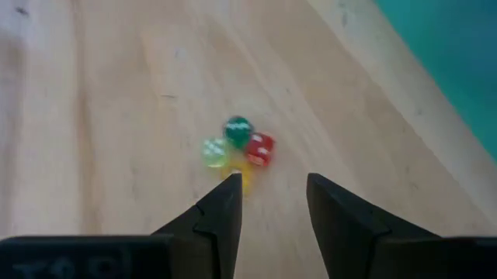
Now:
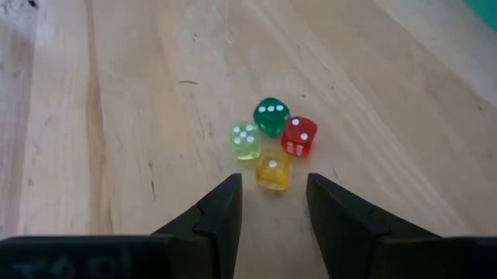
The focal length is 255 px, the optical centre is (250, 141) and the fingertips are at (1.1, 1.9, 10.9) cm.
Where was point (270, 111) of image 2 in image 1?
[237, 128]
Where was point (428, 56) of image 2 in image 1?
[371, 86]
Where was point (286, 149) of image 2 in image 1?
[249, 159]
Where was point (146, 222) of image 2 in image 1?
[129, 221]
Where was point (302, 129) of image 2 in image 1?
[263, 144]
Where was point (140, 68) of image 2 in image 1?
[126, 81]
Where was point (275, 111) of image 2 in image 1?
[241, 128]
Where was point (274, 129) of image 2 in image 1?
[240, 142]
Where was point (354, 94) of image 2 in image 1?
[309, 115]
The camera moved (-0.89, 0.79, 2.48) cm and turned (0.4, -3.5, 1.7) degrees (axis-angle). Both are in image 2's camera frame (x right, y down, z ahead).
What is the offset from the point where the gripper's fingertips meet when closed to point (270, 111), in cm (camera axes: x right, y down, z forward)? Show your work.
In image 1: (237, 128)
Lens distortion: small
Corrected for the turn = (237, 128) rotated by (-0.4, 3.5, -1.7) degrees = (252, 130)
Parallax in y = 130 − 111 = 19 px
Pixels from centre = 130 − 141 = -11 px
Depth = (focal length × move down − pixels from centre × move ahead) ÷ parallax = (255 × 0.79 − (-11) × 2.48) ÷ 19 = (201.45 − (-27.28)) ÷ 19 = 228.73 ÷ 19 = 12.0 cm
Right of the camera = (x − centre x) × depth ÷ focal length = (270 − 250) × 12.0 ÷ 255 = 0.9 cm
Down from the camera = (y − centre y) × depth ÷ focal length = (111 − 141) × 12.0 ÷ 255 = -1.4 cm
From the fingertips = (right, down, depth) − fingertips = (0.9, -1.4, 12.0) − (1.1, 1.9, 10.9) = (-0.2, -3.3, 1.1) cm
Between the fingers? no
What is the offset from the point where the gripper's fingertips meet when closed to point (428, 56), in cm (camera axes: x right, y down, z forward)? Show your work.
In image 1: (371, 86)
Lens distortion: small
Corrected for the turn = (371, 86) rotated by (-0.4, 3.5, -1.7) degrees = (389, 82)
Parallax in x = 389 − 428 = -39 px
Pixels from centre = 389 − 250 = 139 px
Depth = (focal length × move right − pixels from centre × move ahead) ÷ parallax = (255 × (-0.89) − 139 × 2.48) ÷ (-39) = (-226.95 − 344.72) ÷ (-39) = -571.67 ÷ (-39) = 14.7 cm
Right of the camera ≈ 10.4 cm
Down from the camera ≈ -5.0 cm
From the fingertips = (right, down, depth) − fingertips = (10.4, -5.0, 14.7) − (1.1, 1.9, 10.9) = (9.3, -6.9, 3.8) cm
Between the fingers? no
